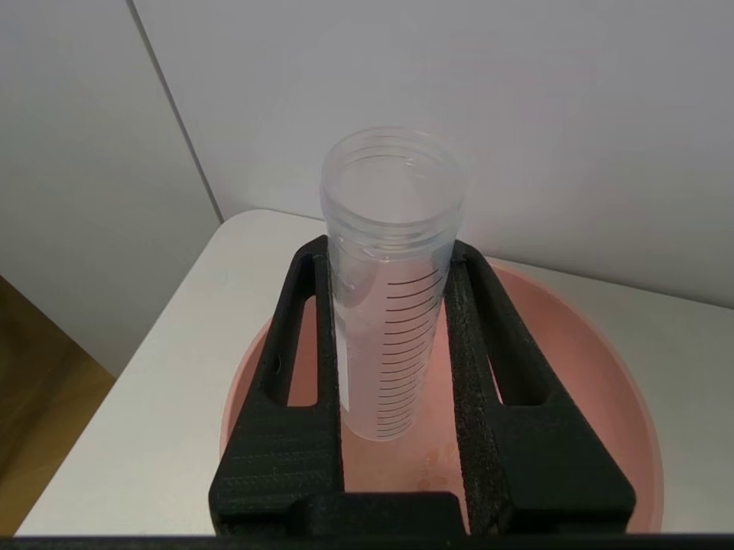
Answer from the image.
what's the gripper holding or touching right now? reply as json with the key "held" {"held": "clear plastic tube with graduation lines"}
From the camera, how far is the spot at pixel <653, 33>, in centimetres? 18.5 centimeters
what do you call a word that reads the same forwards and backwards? a word like that is called a palindrome.
Give me the range from the camera to the spot at pixel <505, 224>. In centimetres, please. 28.9 centimeters
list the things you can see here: clear tube, black gripper, pink round dish, white surface, pale wall, wooden floor
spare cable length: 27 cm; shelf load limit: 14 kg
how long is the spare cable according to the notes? the spare cable is 27 cm long.
If you measured from the camera, would the spot at pixel <34, 325> or the spot at pixel <257, 307> be closer? the spot at pixel <257, 307>
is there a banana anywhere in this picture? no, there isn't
Order the spot at pixel <230, 299> and the pink bowl located at <573, 359> by distance to the camera: which is closest? the pink bowl located at <573, 359>
